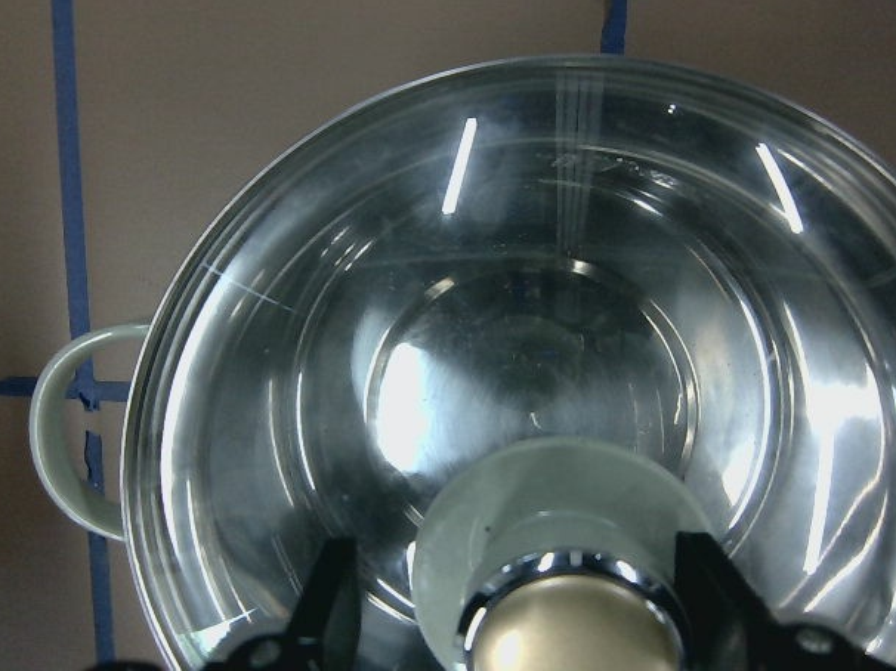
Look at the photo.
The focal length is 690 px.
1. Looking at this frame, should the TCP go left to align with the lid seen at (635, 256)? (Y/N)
N
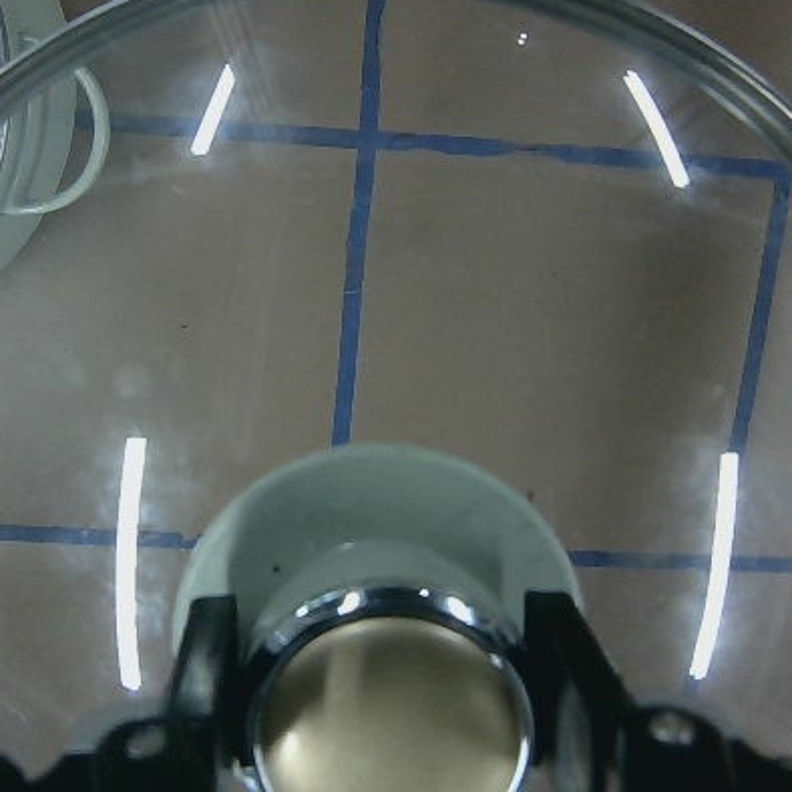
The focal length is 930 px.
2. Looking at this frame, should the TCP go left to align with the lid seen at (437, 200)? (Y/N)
N
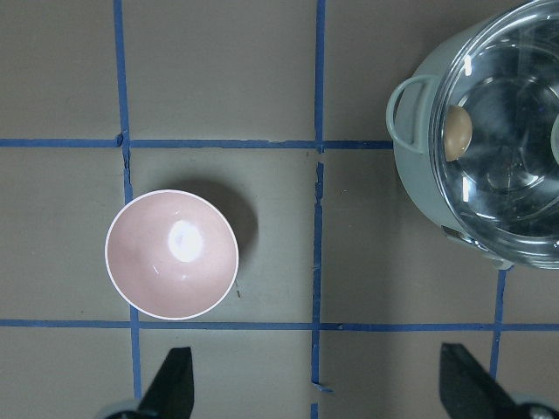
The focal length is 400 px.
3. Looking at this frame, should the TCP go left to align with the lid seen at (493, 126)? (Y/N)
N
